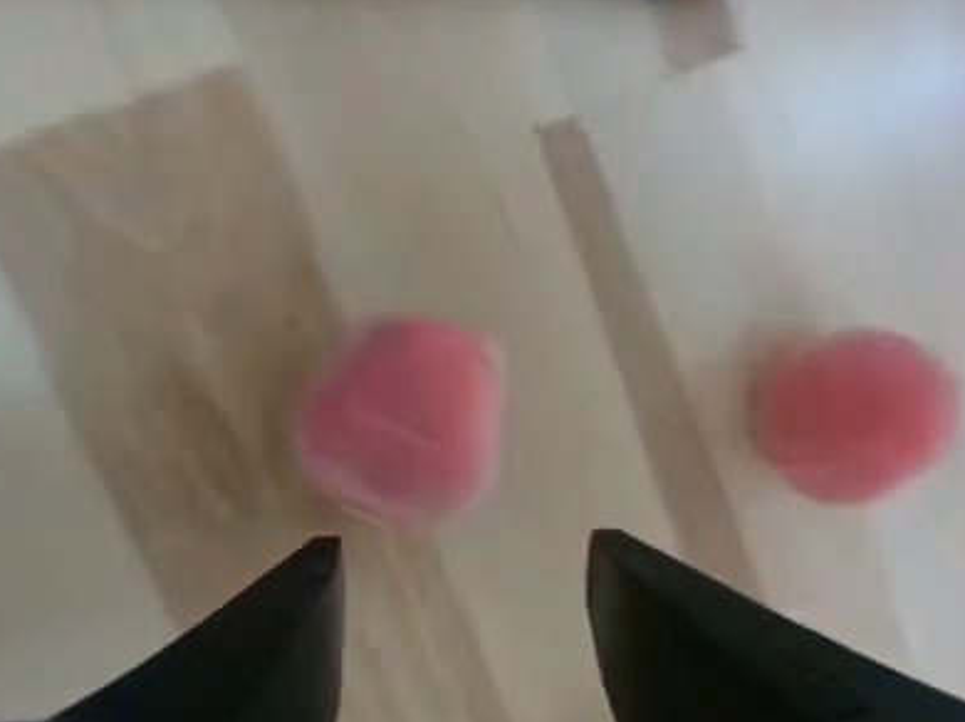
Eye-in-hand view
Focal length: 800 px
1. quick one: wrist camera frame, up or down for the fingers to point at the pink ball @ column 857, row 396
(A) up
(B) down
A
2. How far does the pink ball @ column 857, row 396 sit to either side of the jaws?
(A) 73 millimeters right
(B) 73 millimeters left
A
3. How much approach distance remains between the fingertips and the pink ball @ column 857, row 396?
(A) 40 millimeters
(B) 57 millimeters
A
